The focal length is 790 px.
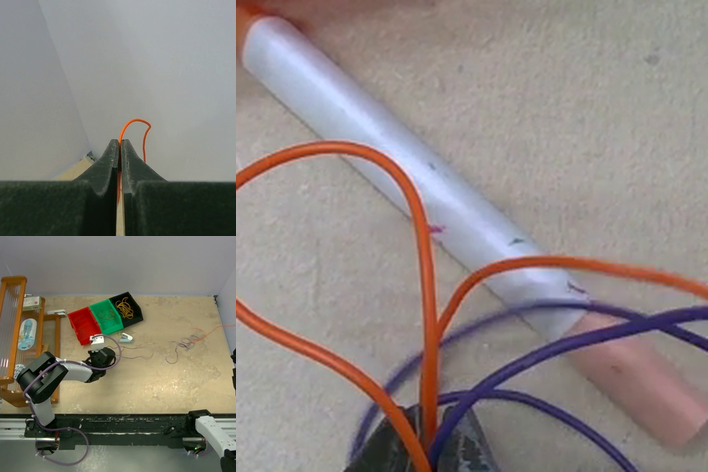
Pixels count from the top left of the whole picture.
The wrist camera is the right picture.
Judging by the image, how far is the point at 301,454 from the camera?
0.150 meters

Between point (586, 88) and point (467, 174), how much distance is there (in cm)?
3.2

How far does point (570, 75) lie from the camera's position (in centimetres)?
17.1

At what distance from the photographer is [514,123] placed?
168mm

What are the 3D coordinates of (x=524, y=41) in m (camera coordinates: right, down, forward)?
(0.011, -0.042, 0.172)

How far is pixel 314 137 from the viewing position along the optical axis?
6.50 inches

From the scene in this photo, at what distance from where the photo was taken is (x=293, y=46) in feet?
0.520

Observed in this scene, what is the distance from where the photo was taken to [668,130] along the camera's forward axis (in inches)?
6.65

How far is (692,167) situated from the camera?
167 mm

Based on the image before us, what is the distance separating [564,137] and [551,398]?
0.054m

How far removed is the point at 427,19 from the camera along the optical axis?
17.3 cm

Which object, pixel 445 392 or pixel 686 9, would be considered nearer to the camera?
pixel 445 392

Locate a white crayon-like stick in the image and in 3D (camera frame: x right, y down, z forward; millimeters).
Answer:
(465,214), at (-1, -4, 153)

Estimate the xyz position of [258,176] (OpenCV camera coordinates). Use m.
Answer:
(-0.044, -0.012, 0.163)

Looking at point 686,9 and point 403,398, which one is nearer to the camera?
point 403,398

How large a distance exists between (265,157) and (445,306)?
0.048 m

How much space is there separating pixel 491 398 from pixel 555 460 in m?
0.018

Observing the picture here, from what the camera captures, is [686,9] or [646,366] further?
[686,9]
